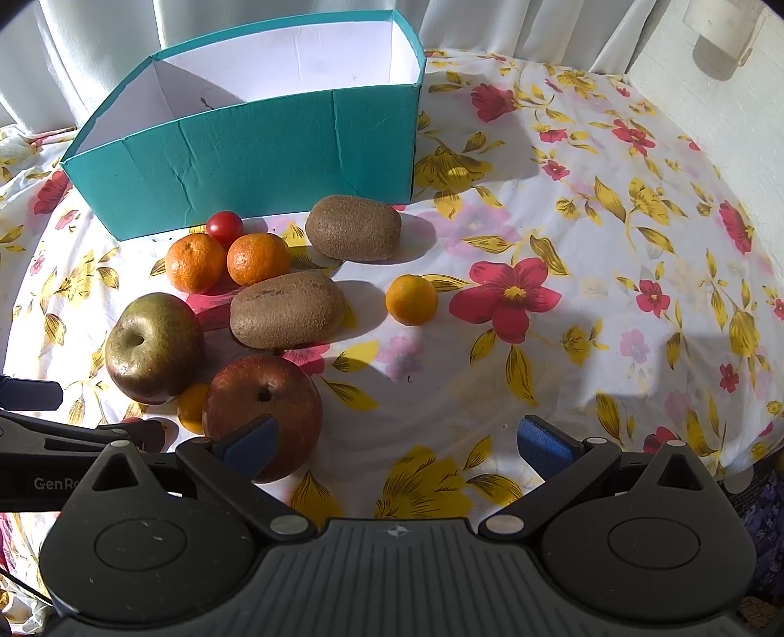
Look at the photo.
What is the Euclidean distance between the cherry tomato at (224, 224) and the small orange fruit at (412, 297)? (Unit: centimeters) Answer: about 15.3 cm
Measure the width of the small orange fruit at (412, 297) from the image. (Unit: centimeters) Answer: about 3.2 cm
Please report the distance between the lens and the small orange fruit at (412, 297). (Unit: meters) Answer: about 0.220 m
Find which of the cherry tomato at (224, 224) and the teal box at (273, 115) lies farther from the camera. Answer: the cherry tomato
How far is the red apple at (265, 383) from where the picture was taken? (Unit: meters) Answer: about 0.174 m
